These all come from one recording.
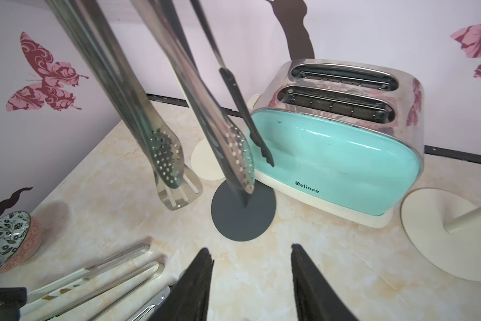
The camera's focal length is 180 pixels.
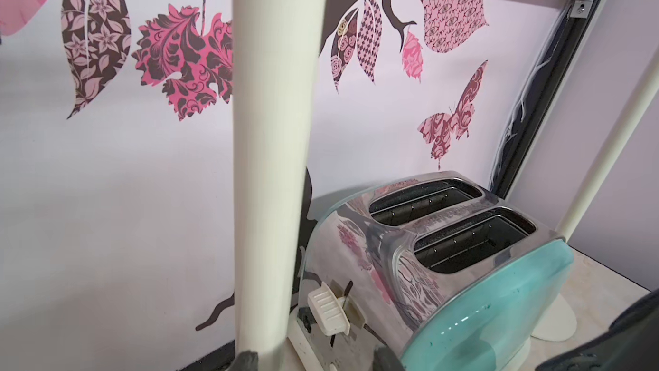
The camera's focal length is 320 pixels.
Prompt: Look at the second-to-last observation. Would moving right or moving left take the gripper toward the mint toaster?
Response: Right

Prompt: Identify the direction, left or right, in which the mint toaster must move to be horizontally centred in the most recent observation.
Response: Left

